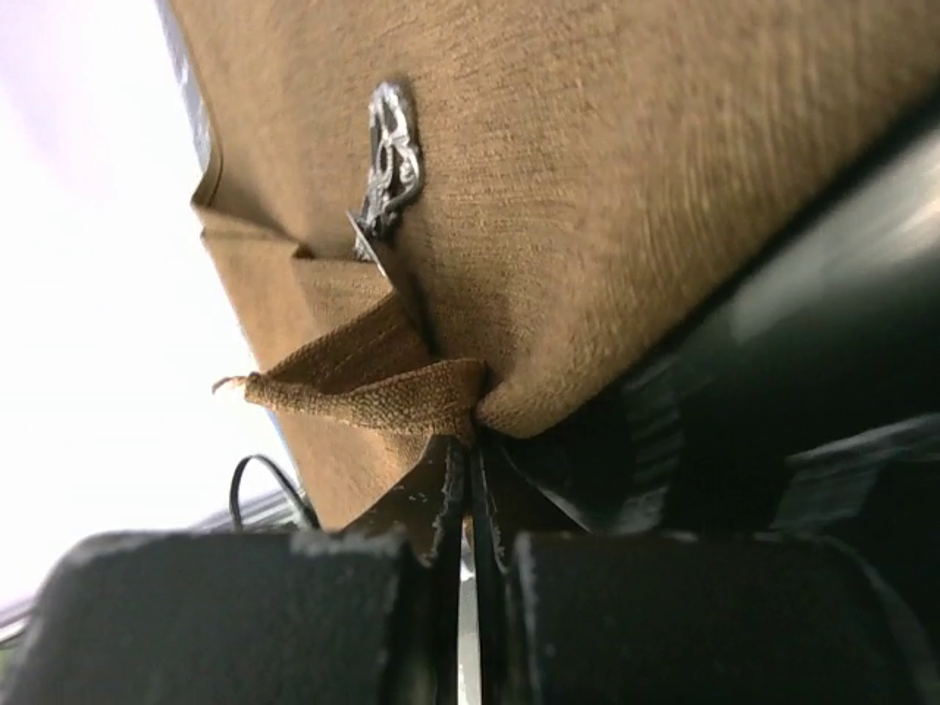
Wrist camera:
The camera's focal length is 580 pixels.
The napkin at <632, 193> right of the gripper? Yes.
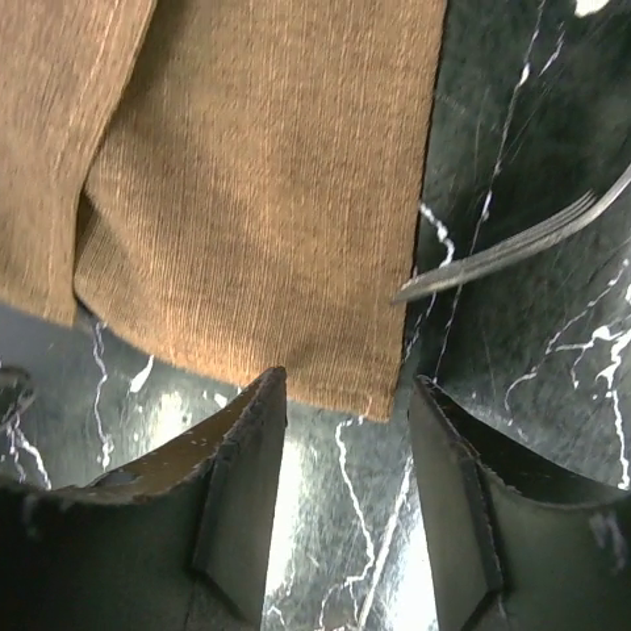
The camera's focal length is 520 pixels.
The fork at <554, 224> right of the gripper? Yes.
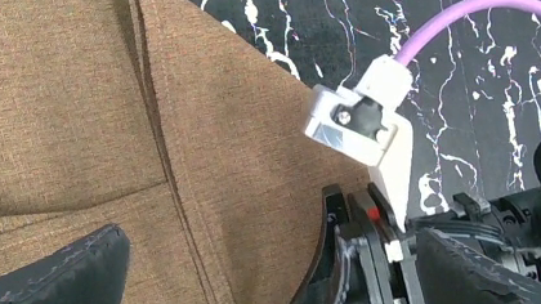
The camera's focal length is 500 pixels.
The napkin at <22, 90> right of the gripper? No.
